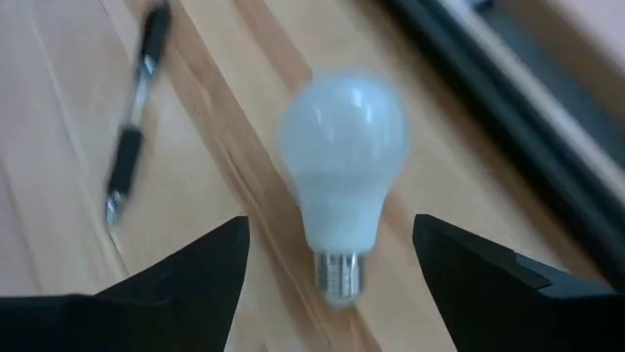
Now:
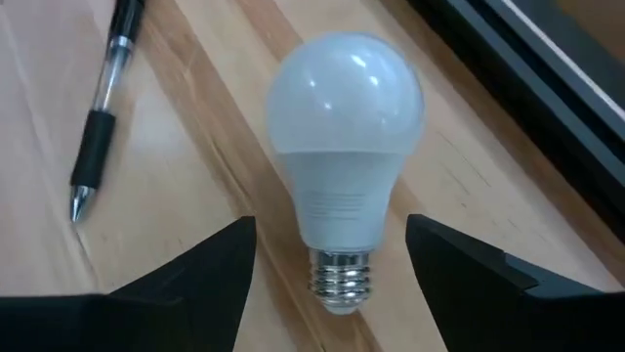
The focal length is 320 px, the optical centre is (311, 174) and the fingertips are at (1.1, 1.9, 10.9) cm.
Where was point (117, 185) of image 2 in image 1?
[146, 192]
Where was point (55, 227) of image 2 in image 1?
[91, 229]
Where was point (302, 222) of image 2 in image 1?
[307, 228]
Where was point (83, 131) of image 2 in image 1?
[113, 144]
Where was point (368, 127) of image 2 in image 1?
[364, 153]
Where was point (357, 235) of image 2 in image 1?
[354, 241]
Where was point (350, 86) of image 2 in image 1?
[350, 119]
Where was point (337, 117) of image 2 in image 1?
[340, 144]
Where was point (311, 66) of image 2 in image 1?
[319, 101]
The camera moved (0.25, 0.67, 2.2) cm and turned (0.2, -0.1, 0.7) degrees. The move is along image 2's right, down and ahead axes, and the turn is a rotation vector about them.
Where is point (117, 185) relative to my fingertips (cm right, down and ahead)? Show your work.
In image 1: (146, 192)
Lens distortion: small
With the camera's turn undone = (146, 192) rotated by (-0.2, 0.1, -0.7) degrees = (147, 195)
Shift in x = 147 - 117 = 30 px
Pixels from centre = 147 - 311 = -164 px
Depth = (focal length · move right - pixels from centre · move ahead) / shift = (320 · 0.25 - (-164) · 2.2) / 30 = (80 - (-360.8)) / 30 = 440.8 / 30 = 14.7 cm
Right of the camera = (x - centre x) · depth / focal length = (117 - 311) · 14.7 / 320 = -8.9 cm
Down from the camera = (y - centre y) · depth / focal length = (185 - 174) · 14.7 / 320 = 0.5 cm
From the fingertips = (right, down, depth) - fingertips = (-8.9, 0.5, 14.7) - (1.1, 1.9, 10.9) = (-10.0, -1.4, 3.8) cm
Is that point where the fingertips would close? no
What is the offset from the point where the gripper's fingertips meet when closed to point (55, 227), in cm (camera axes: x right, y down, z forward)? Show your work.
In image 1: (91, 229)
Lens distortion: small
With the camera's turn undone = (91, 229) rotated by (-0.2, 0.1, -0.7) degrees = (92, 233)
Shift in x = 92 - 55 = 37 px
Pixels from centre = 92 - 311 = -219 px
Depth = (focal length · move right - pixels from centre · move ahead) / shift = (320 · 0.25 - (-219) · 2.2) / 37 = (80 - (-481.8)) / 37 = 561.8 / 37 = 15.2 cm
Right of the camera ≈ -12.4 cm
Down from the camera ≈ 2.5 cm
From the fingertips = (right, down, depth) - fingertips = (-12.4, 2.5, 15.2) - (1.1, 1.9, 10.9) = (-13.5, 0.6, 4.3) cm
Is that point where the fingertips would close? no
